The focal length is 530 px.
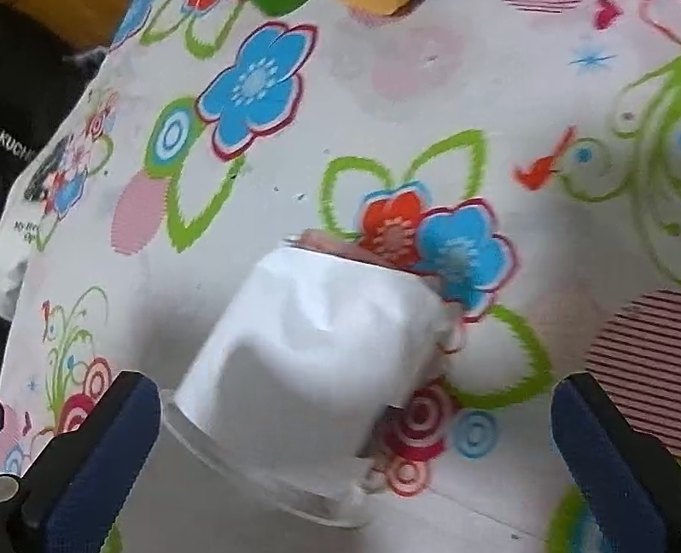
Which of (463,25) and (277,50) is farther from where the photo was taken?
(277,50)

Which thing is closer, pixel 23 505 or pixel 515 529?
pixel 23 505

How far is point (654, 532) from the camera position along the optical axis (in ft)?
0.216

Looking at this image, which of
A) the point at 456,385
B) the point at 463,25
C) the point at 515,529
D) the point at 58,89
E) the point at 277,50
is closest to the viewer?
the point at 515,529

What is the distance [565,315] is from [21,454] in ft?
1.172

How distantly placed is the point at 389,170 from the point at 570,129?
78 mm

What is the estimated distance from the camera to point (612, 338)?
15.5cm

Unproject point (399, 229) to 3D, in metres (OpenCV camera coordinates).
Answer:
(0.024, -0.018, 0.209)

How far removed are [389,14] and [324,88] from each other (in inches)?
2.05

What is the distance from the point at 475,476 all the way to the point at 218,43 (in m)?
0.304

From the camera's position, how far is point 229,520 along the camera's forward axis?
211 millimetres

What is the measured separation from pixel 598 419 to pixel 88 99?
0.461m

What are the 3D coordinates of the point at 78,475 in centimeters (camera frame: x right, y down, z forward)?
(-4.5, 3.5, 7.8)

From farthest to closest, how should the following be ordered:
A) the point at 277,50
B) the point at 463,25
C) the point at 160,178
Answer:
1. the point at 160,178
2. the point at 277,50
3. the point at 463,25

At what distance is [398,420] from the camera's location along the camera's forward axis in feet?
0.610

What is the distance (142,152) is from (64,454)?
0.286 m

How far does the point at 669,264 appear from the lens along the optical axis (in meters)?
0.150

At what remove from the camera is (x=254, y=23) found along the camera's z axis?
1.017 ft

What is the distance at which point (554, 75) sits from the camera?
19.0 cm

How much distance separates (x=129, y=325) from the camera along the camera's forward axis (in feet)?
0.930

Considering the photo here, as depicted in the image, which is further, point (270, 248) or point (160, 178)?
point (160, 178)

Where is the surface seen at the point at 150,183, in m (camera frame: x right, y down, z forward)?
(-0.120, -0.057, 0.313)

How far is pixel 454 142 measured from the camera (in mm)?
207
